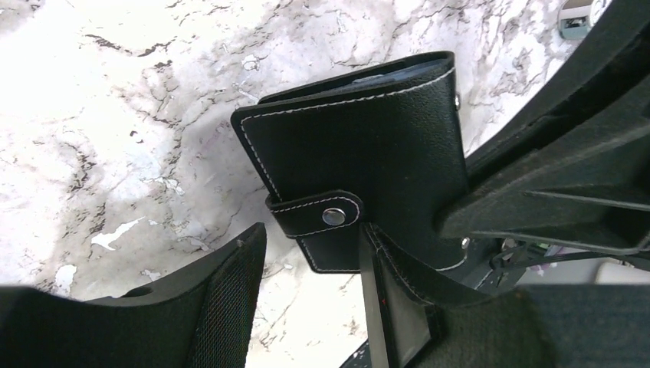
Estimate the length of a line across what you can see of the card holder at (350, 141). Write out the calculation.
Real size: about 7.7 cm
Opposite edges: (262, 179), (463, 158)
Apparent size = sqrt((463 - 262)^2 + (179 - 158)^2) = 202 px
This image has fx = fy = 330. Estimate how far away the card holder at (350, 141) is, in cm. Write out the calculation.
Distance from the camera = focal length * real size / apparent size = 330 * 7.7 / 202 = 12.6 cm
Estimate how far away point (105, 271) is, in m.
0.141
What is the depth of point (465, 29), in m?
0.246
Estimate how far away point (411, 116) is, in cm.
11.0
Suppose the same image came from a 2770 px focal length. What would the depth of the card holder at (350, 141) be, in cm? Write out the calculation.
Distance from the camera = focal length * real size / apparent size = 2770 * 7.7 / 202 = 105.6 cm
